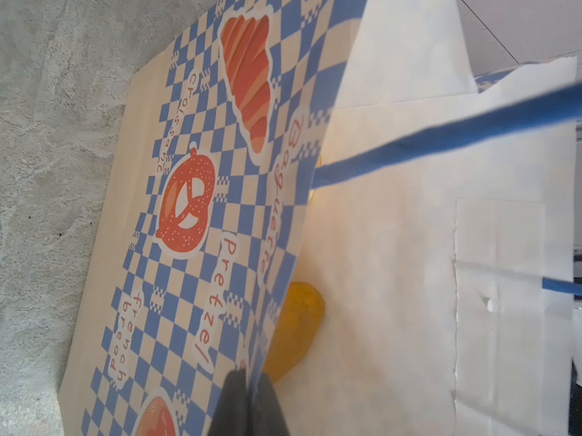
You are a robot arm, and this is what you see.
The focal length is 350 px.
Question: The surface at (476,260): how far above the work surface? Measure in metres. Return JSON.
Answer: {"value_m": 0.206}

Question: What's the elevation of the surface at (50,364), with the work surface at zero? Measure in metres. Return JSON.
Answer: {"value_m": 0.000}

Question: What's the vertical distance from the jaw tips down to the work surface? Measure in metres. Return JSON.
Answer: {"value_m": 0.246}

